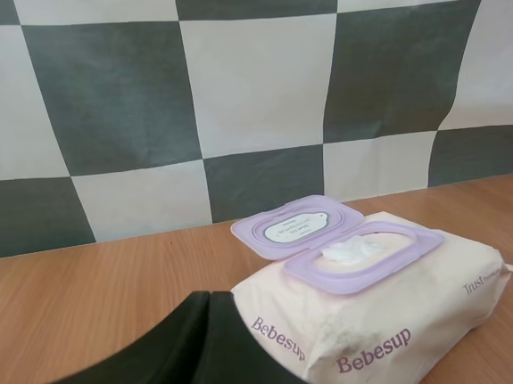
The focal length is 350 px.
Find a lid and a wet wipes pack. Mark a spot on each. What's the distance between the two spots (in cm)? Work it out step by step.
Lid: at (277, 233), depth ≈ 29.9 cm
Wet wipes pack: at (362, 300), depth ≈ 21.7 cm
Offset in the image plane ≈ 6.0 cm
Depth offset = 29.9 - 21.7 = 8.2 cm
Distance = √(offset in the image plane² + depth offset²) = √(6.0² + 8.2²) = 10.2 cm
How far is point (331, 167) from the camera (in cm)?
46.1
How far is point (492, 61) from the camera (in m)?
0.401
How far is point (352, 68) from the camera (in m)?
0.379
